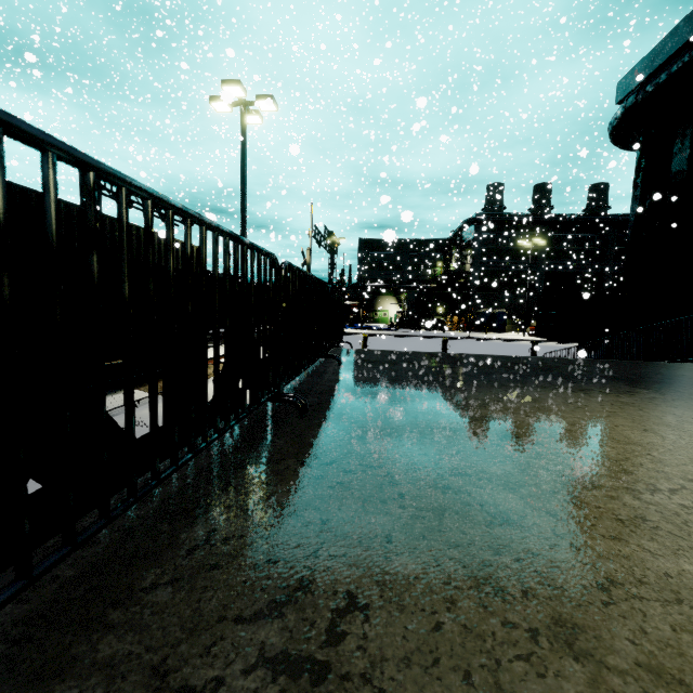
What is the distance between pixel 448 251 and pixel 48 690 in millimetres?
63105

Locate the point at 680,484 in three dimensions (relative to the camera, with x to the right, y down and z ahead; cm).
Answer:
(139, 57, 144)

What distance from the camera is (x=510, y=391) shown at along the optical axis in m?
3.10

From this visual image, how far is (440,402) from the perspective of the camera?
2.64 m

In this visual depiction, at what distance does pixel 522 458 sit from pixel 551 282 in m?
50.1

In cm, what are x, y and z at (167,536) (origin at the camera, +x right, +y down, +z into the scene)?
(-52, 56, 101)

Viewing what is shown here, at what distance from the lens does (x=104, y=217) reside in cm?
780

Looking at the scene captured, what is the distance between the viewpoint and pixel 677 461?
167 centimetres

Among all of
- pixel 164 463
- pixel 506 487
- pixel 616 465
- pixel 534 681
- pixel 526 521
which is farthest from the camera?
pixel 616 465

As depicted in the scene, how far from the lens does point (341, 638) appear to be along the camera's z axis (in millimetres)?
717

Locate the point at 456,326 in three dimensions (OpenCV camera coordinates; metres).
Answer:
(13.84, -2.52, 43.62)

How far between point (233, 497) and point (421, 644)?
0.77 m

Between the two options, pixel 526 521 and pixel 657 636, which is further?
pixel 526 521

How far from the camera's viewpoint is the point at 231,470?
4.71 ft

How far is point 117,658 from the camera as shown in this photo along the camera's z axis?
661 mm

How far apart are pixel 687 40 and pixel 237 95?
13.7m

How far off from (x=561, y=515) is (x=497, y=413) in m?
1.26

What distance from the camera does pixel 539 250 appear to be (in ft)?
143

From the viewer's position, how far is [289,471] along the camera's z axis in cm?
144

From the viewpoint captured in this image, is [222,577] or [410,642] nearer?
[410,642]

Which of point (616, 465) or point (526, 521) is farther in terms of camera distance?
point (616, 465)

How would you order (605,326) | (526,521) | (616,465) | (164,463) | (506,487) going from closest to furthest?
(526,521), (506,487), (164,463), (616,465), (605,326)

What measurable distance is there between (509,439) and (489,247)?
157 feet
